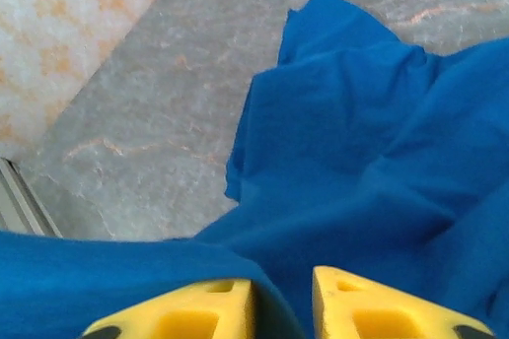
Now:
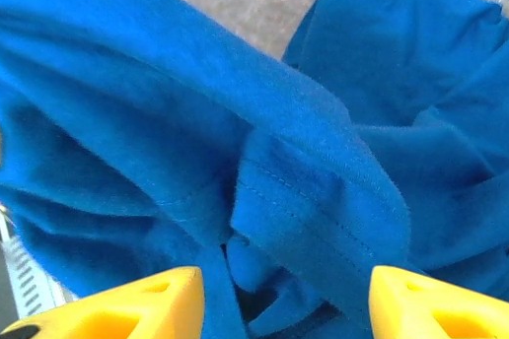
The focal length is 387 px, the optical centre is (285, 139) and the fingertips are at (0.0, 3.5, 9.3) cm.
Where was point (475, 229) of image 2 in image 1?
[445, 291]
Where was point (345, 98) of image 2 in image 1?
[297, 169]
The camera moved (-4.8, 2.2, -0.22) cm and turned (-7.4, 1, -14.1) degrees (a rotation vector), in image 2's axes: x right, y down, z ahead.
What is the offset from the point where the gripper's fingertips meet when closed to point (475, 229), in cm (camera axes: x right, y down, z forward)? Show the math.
Same point in image 1: (445, 291)
Lens distortion: small
With the camera's turn undone = (445, 291) rotated by (7.4, -1, 14.1) degrees = (396, 267)
Parallax in x = 396 − 475 = -79 px
Pixels from centre = 396 − 285 = 111 px
Depth = (focal length × move right − pixels from centre × move ahead) ÷ parallax = (387 × (-4.8) − 111 × (-0.22)) ÷ (-79) = (-1857.6 − (-24.42)) ÷ (-79) = -1833.18 ÷ (-79) = 23.2 cm
Right of the camera ≈ 11.6 cm
Down from the camera ≈ 5.4 cm
From the fingertips = (right, down, depth) − fingertips = (11.6, 5.4, 23.2) − (0.0, 3.5, 9.3) = (11.6, 1.9, 13.9) cm
Would closing now pinch that exact spot? no
